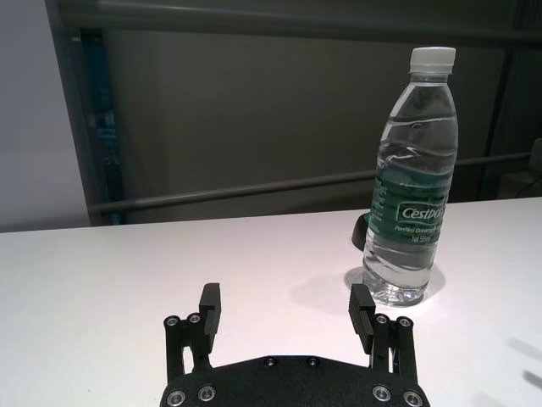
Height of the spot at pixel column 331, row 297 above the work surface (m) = 0.000
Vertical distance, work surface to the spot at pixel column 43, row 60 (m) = 0.226
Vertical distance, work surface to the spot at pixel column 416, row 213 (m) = 0.098
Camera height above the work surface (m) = 0.206
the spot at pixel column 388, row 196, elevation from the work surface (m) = 0.108
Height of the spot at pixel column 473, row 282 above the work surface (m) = 0.000
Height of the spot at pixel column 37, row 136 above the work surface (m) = 0.131
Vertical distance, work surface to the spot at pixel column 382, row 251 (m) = 0.054
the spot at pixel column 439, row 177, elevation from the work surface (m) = 0.131
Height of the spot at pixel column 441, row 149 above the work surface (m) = 0.154
